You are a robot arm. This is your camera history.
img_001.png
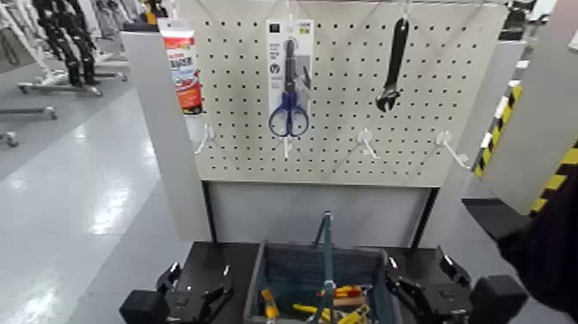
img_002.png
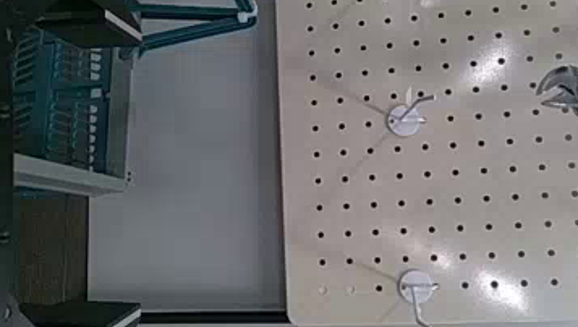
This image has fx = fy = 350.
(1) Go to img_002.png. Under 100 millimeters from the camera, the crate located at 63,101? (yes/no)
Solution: no
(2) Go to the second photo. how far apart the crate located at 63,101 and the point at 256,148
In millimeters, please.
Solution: 193
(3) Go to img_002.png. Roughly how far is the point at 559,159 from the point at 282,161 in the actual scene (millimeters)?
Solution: 287
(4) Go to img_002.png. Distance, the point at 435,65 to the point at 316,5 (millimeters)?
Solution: 151
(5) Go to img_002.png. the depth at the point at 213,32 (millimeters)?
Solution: 315
